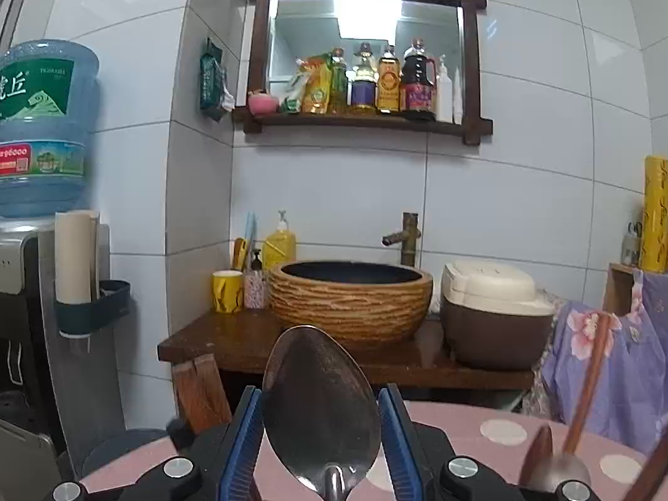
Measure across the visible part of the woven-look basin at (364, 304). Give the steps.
True size ≈ 33.8 cm
Edge pixels: (270, 297), (427, 309)
Size in pixels = √((427 − 270)² + (309 − 297)²) = 157 px
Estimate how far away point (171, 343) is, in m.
0.78
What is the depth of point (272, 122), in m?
1.05
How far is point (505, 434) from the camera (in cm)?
47.4
